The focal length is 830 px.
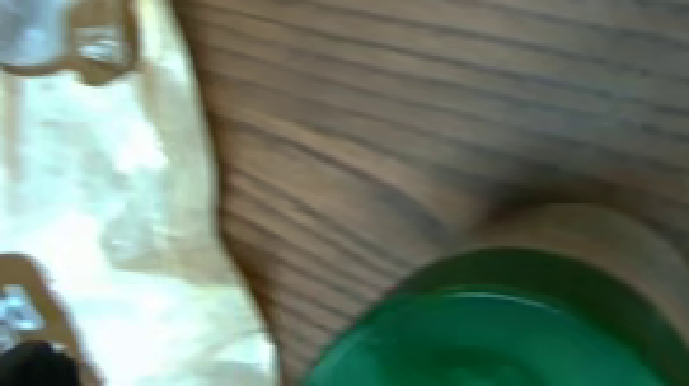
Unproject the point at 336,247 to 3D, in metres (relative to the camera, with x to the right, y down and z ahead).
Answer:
(-0.001, 0.013, 0.217)

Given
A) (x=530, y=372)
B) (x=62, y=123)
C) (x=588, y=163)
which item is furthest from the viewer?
(x=62, y=123)

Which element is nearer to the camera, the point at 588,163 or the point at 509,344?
the point at 509,344

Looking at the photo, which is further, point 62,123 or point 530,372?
point 62,123

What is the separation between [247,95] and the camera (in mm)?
223

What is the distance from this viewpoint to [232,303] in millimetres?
217

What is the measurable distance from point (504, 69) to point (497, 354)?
0.100 m

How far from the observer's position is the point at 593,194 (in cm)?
18.9

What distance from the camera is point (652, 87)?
0.180 m

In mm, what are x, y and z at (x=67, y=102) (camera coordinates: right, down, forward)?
(-67, -23, 215)

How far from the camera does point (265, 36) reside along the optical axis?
0.718ft

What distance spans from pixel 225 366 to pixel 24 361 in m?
0.136

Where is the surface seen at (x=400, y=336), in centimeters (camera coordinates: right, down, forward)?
(0.8, 1.9, 11.5)

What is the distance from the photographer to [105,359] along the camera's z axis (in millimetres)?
225

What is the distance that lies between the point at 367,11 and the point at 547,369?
12.1 cm

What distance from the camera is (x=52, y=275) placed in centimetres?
21.4

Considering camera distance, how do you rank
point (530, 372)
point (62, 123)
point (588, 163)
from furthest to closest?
point (62, 123) > point (588, 163) > point (530, 372)

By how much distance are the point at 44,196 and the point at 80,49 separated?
1.45 inches

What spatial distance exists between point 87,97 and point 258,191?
4.8 centimetres

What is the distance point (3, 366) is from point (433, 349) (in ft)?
0.166

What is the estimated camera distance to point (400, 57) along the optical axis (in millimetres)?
204

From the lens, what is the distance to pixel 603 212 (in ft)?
0.597
